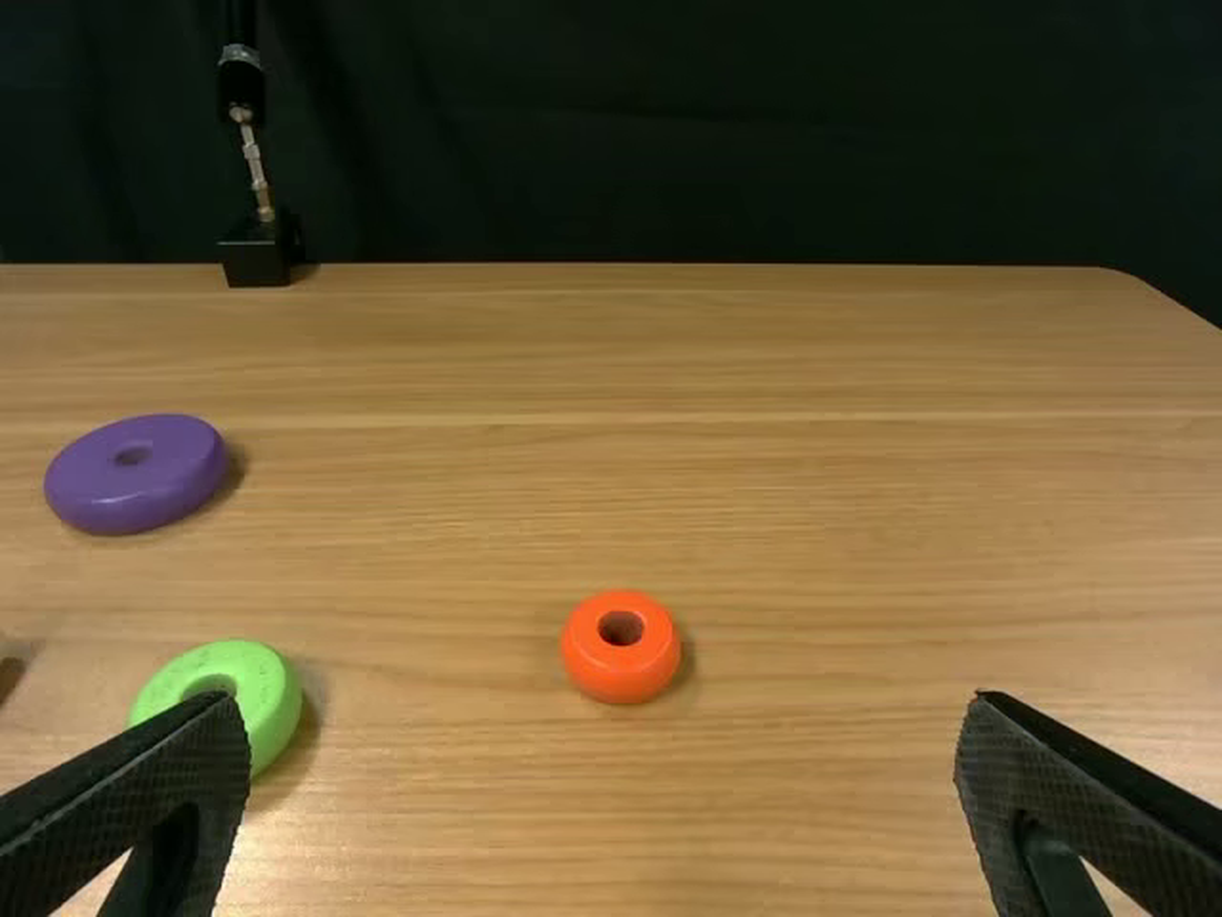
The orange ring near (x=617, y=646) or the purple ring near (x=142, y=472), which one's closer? The orange ring is closer.
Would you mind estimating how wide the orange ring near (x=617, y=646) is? I'd estimate 42 mm.
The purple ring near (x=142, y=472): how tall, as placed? I'd say 20 mm.
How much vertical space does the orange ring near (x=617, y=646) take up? Its top is 22 mm up.
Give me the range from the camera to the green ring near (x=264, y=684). I'd estimate 247 mm.
